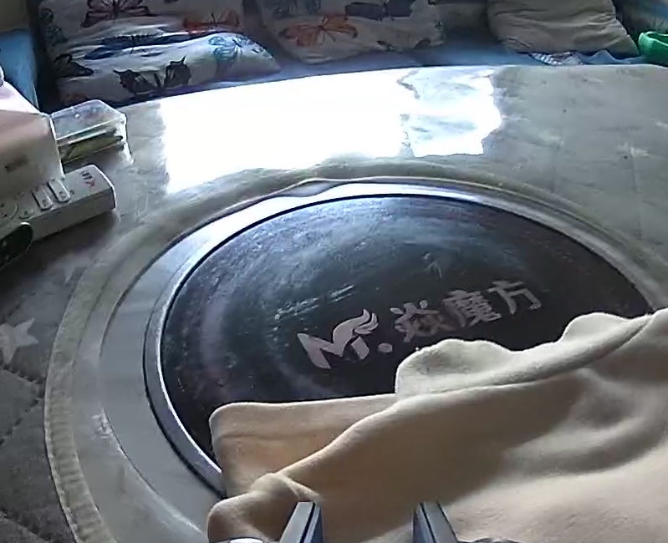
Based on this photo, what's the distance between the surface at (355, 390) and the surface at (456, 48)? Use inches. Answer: 77.7
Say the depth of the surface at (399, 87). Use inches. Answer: 21.3
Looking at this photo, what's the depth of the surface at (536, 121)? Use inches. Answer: 19.1
